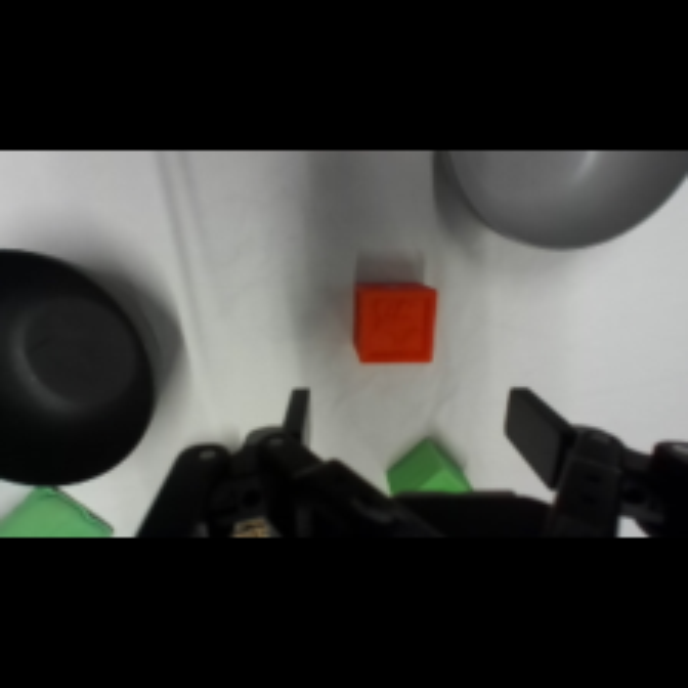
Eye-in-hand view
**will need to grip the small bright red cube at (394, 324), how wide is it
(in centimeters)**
5.6 cm

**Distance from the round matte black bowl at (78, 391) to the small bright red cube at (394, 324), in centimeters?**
28.1 cm

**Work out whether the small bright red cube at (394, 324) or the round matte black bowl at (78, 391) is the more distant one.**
The round matte black bowl

